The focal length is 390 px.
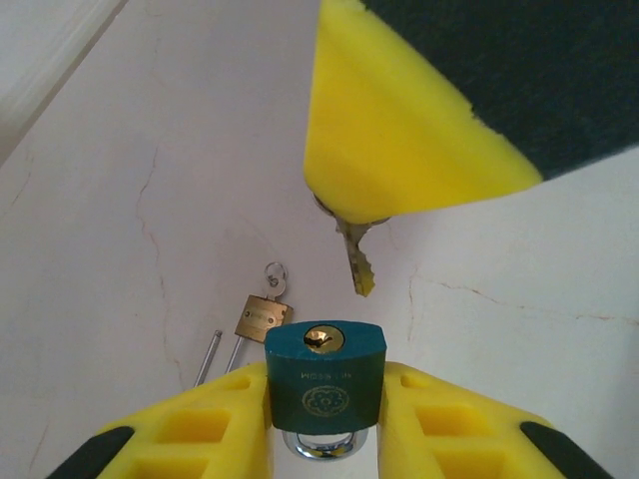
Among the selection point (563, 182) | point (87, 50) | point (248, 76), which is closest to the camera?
point (563, 182)

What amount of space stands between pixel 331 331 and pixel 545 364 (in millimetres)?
145

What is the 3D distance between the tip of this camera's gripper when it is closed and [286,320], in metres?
0.141

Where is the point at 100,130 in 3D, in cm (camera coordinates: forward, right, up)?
(39.9, -22.5, 11.1)

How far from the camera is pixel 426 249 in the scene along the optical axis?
22.9 centimetres

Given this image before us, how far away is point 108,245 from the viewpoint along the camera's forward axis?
322mm

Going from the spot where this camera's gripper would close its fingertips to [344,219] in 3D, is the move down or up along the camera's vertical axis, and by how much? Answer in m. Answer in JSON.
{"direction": "up", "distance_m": 0.039}

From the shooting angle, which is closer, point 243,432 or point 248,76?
point 243,432

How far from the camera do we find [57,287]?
1.057 feet

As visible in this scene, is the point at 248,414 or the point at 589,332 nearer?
the point at 248,414

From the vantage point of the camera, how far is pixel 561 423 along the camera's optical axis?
0.570 ft

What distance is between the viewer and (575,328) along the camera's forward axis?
0.187m

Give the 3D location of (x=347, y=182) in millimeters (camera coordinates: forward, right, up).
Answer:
(67, 5, 10)

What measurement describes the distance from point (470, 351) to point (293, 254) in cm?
12.1

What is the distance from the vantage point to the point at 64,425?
0.865ft

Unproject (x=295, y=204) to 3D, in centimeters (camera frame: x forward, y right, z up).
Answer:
(27.5, -1.7, 2.4)

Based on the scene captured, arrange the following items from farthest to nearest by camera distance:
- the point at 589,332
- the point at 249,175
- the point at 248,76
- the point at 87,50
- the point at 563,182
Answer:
the point at 87,50, the point at 248,76, the point at 249,175, the point at 563,182, the point at 589,332

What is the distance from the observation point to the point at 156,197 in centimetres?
32.7

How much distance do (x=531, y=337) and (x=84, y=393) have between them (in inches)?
11.19

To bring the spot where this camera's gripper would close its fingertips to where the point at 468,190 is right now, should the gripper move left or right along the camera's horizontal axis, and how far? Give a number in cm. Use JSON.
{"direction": "right", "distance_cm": 1.8}

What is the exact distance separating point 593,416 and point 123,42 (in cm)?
55.1

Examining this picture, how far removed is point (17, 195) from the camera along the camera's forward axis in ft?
1.315

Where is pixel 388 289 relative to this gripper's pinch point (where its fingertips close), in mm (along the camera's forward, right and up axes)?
(133, 38, 5)

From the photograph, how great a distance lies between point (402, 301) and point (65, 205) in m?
0.327

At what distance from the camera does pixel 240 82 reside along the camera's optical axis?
35.3 centimetres

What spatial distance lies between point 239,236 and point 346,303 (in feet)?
0.318

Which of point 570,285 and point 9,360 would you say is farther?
point 9,360
